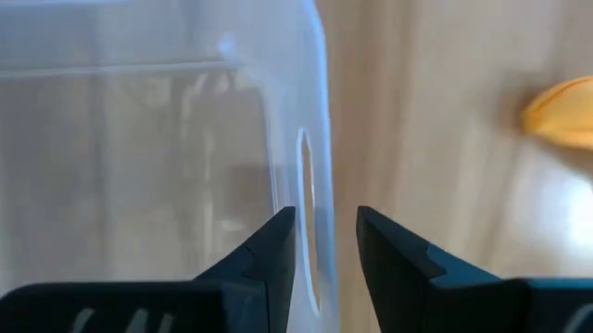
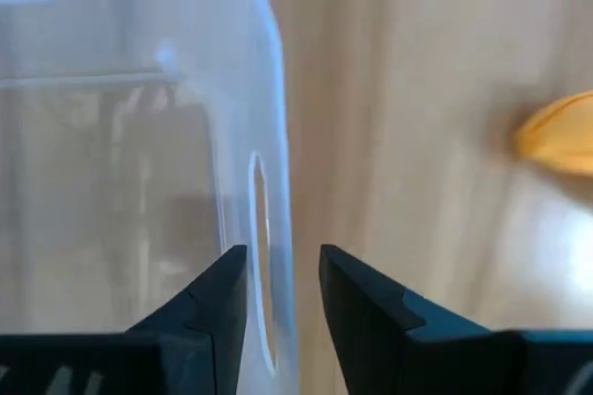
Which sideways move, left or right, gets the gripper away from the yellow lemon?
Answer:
left
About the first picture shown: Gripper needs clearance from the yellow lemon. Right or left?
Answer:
left
